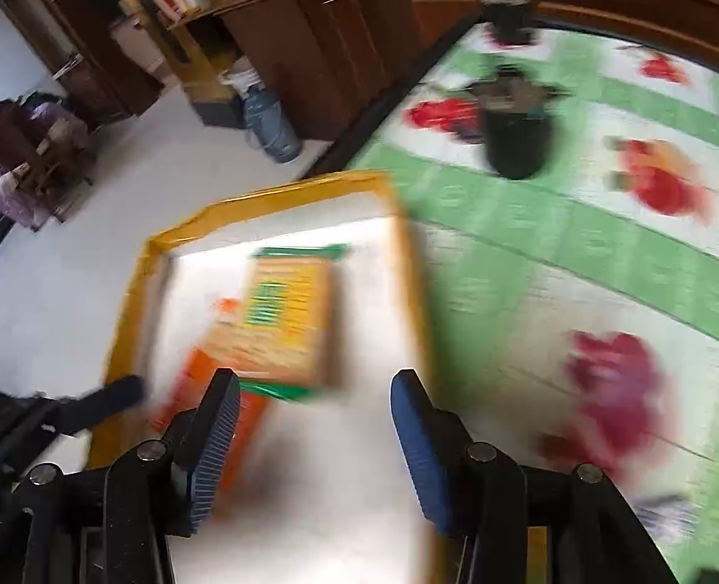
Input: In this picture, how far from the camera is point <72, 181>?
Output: 2432 millimeters
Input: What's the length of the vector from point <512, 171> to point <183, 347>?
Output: 259 millimeters
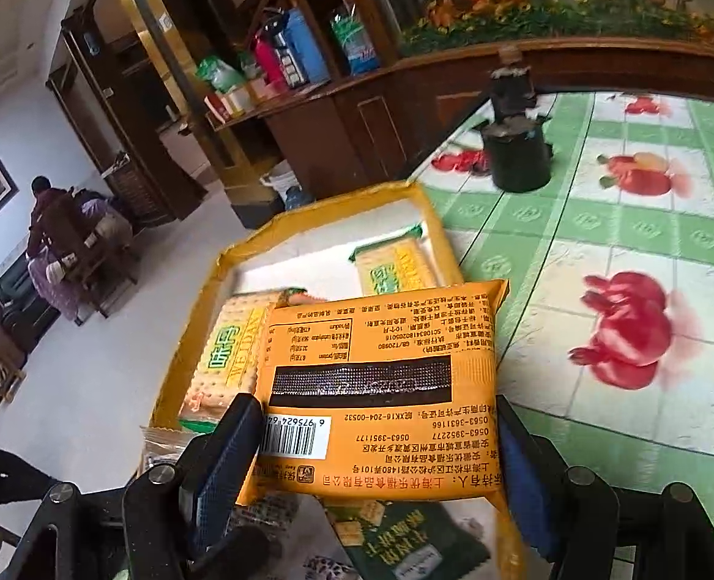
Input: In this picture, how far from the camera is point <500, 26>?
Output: 919 millimeters
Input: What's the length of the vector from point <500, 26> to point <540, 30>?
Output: 133 millimeters
